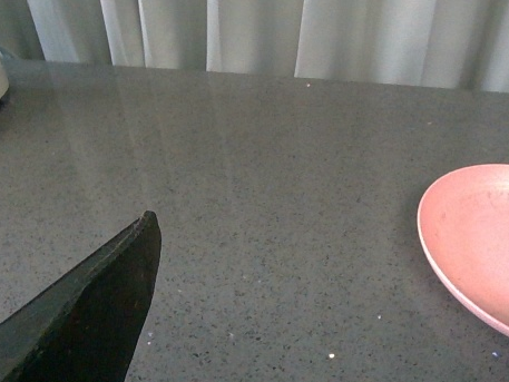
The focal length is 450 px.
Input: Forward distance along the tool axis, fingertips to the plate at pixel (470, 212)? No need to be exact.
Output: To be level with the plate at pixel (470, 212), the gripper must still advance 28 centimetres.
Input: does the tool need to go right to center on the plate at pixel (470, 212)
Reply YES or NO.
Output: YES
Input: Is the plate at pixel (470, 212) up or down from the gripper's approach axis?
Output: In the end effector's frame, the vertical direction toward the plate at pixel (470, 212) is down.
